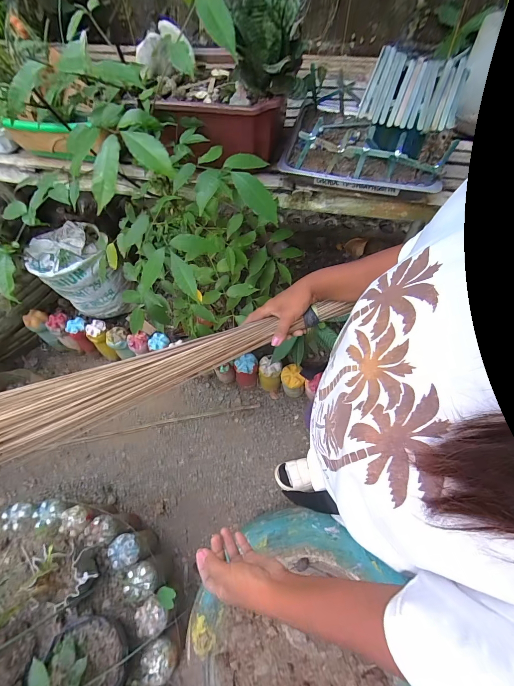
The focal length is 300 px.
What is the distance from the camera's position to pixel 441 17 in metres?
1.048

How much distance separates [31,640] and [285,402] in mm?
982

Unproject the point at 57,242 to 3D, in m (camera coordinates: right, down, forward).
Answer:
(-0.714, -0.361, 1.087)

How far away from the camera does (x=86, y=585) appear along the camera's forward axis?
0.811m

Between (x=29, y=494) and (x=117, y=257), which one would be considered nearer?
(x=117, y=257)

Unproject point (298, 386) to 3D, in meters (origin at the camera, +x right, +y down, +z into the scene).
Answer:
(0.151, 0.156, 1.101)

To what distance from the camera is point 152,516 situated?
3.653 ft

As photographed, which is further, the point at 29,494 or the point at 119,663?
the point at 29,494

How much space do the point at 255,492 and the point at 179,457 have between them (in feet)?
1.050

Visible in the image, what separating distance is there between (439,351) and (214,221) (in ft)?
1.884

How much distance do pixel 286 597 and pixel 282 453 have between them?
845mm

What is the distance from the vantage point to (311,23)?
3.657ft

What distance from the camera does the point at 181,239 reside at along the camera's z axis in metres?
0.467

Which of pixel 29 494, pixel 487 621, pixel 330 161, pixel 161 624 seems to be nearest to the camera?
pixel 487 621

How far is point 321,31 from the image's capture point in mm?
1150

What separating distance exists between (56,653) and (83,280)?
1051mm

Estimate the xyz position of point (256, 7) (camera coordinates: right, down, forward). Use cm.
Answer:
(-0.1, -53.3, 48.2)

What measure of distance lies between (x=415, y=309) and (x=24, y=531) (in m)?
1.223

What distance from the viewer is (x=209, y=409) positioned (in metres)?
1.257

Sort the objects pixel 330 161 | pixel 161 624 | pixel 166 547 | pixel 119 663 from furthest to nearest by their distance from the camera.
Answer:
pixel 166 547 → pixel 161 624 → pixel 119 663 → pixel 330 161

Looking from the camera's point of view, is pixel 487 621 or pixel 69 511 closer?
pixel 487 621

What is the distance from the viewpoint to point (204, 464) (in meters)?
1.171

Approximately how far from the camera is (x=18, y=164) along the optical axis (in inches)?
29.60
